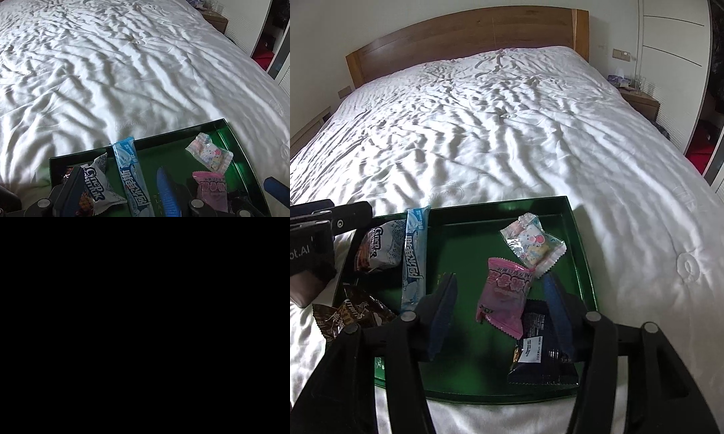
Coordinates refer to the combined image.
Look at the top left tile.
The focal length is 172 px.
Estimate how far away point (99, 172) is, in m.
0.211
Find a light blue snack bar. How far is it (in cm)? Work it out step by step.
Location: (135, 189)
Edge pixels: (124, 191), (146, 185)
Size in pixels = sqrt((146 - 124)^2 + (191 - 185)^2) = 23 px
True size: about 2.8 cm
Depth = focal length * true size / size in pixels = 172 * 2.8 / 23 = 20.9 cm
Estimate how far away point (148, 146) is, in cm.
26.3
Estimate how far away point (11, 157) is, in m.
0.245
